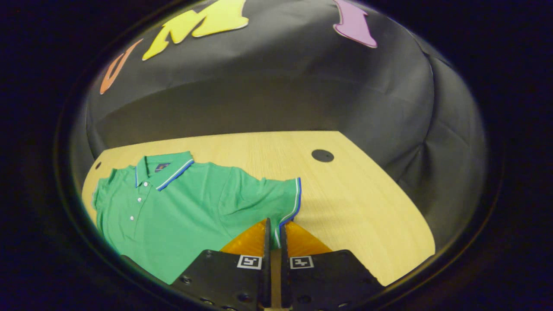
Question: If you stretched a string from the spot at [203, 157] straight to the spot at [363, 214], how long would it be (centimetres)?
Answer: 34.3 cm or so.

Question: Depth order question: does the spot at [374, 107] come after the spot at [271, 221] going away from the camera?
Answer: yes

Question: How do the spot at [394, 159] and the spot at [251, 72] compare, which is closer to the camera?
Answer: The spot at [251, 72] is closest.

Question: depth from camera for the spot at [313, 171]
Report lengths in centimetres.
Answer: It's roughly 26.5 cm from the lens.

